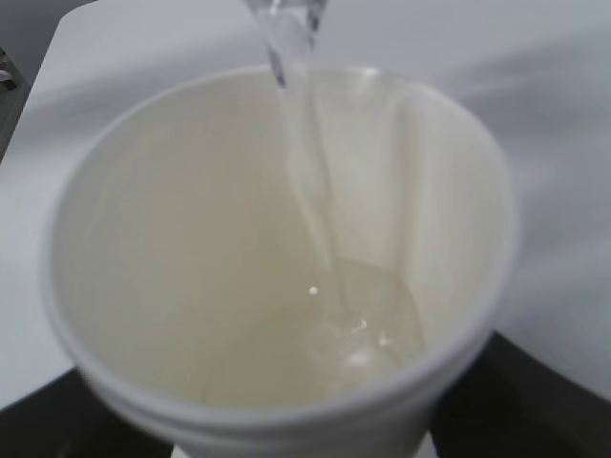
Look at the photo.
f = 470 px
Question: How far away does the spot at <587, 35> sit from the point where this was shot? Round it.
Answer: Roughly 32 centimetres from the viewpoint.

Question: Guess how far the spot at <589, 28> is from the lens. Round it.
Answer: It's about 32 centimetres away.

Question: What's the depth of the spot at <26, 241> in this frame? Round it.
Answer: Its depth is about 31 centimetres.

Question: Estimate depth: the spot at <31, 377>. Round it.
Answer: Looks like 24 centimetres.

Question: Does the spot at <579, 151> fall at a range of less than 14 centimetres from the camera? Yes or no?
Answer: No

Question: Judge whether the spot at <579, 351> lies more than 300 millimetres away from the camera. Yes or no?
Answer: No

